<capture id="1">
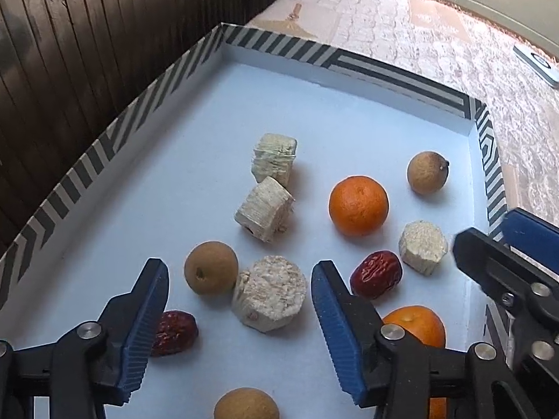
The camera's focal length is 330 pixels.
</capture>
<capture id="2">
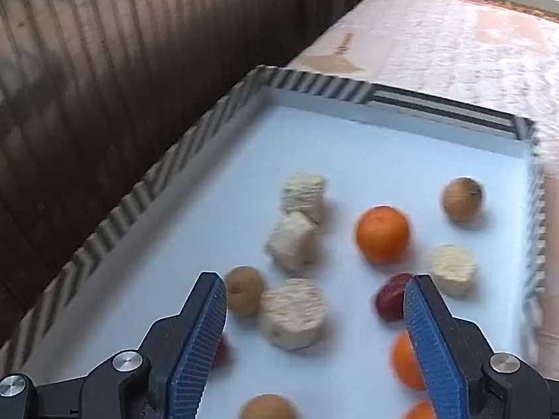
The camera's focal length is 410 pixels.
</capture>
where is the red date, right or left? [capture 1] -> left
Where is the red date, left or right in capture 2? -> right
